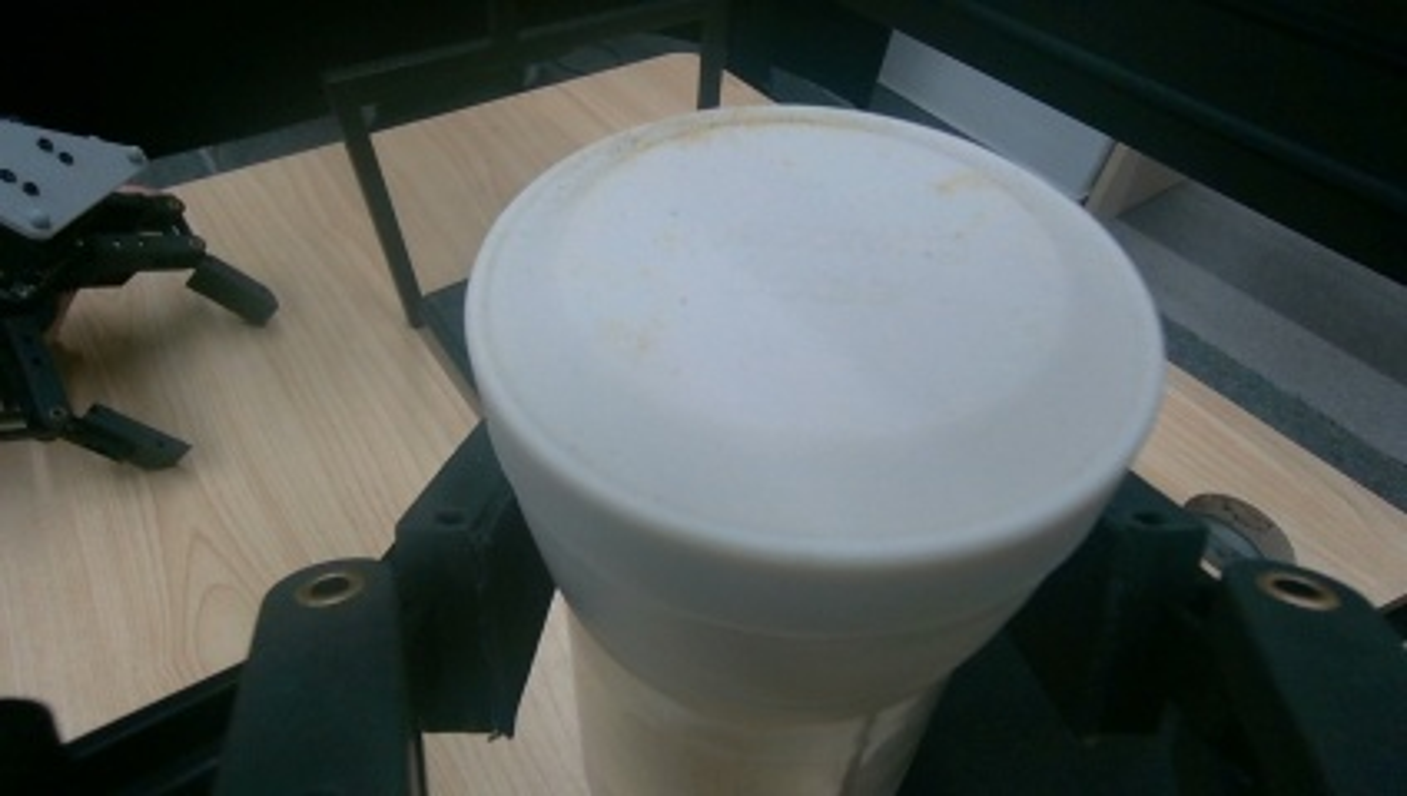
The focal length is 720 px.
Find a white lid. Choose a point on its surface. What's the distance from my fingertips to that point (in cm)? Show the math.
Where the fingertips would meet: at (759, 439), depth ~ 11.2 cm
White lid: at (817, 343), depth ~ 6.0 cm
Forward = object depth - fingertip depth = 6.0 - 11.2 = -5.2 cm
Right of the fingertips ~ 0.1 cm
Down from the fingertips ~ -1.1 cm
Straight-line distance = sqrt(forward**2 + right**2 + down**2) = sqrt((-5.2)**2 + 0.1**2 + (-1.1)**2) = 5.3 cm
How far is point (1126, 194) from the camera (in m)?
1.541
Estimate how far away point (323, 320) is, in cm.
39.0
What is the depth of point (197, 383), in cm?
35.6
